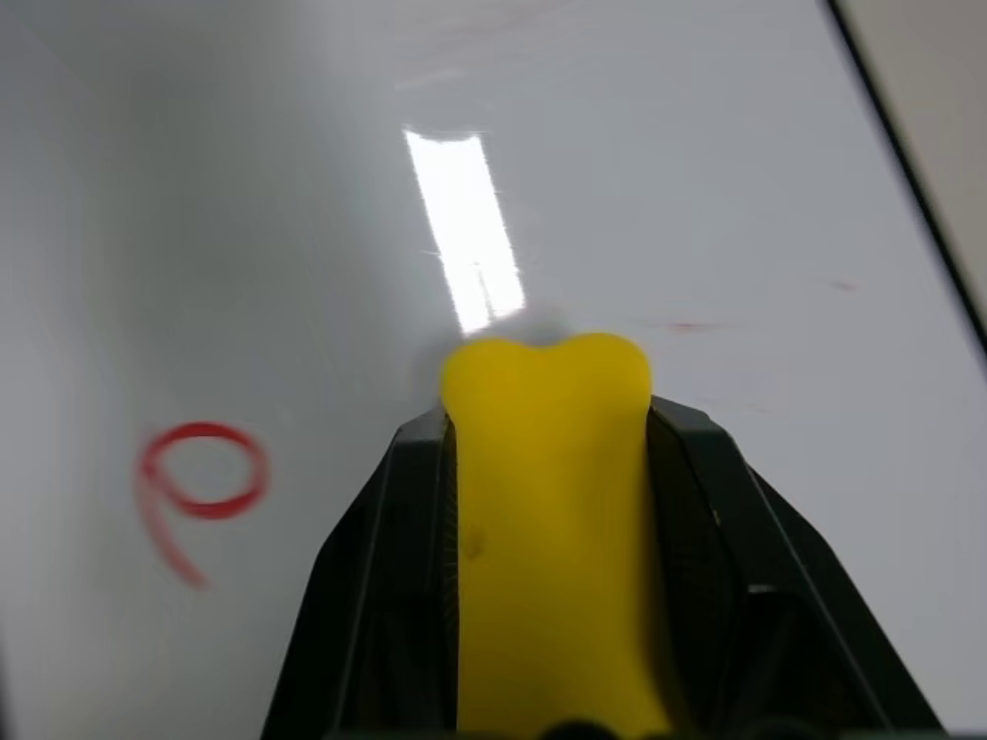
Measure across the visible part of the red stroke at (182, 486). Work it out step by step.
Physical span ≈ 1.9 cm
Opposite edges: (140, 459), (230, 517)
Apparent span = √((230 − 140)² + (517 − 459)²) = 107 px
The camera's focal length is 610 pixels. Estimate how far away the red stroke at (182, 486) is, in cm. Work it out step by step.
Distance = focal length × physical span / apparent span = 610 × 1.9 / 107 = 10.8 cm
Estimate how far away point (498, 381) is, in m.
0.092
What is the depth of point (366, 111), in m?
0.119
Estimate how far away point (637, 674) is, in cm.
7.5
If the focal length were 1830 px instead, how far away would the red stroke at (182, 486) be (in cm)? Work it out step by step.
Distance = focal length × physical span / apparent span = 1830 × 1.9 / 107 = 32.5 cm
